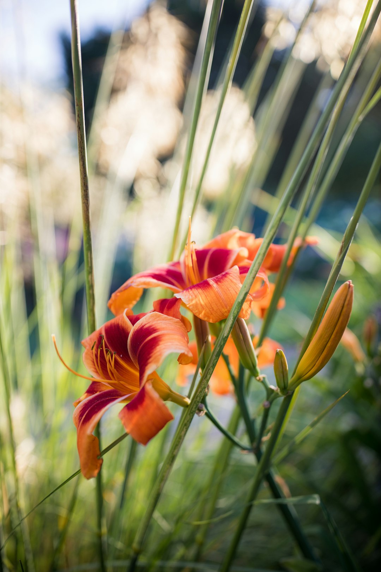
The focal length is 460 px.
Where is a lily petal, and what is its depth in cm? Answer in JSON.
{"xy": [88, 425], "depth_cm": 22.0}
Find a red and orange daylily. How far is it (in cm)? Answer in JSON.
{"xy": [210, 276], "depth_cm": 29.5}
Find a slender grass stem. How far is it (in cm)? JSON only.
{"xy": [313, 186], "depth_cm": 28.5}
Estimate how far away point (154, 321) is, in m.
0.240
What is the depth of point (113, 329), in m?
0.264
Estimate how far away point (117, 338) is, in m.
0.265
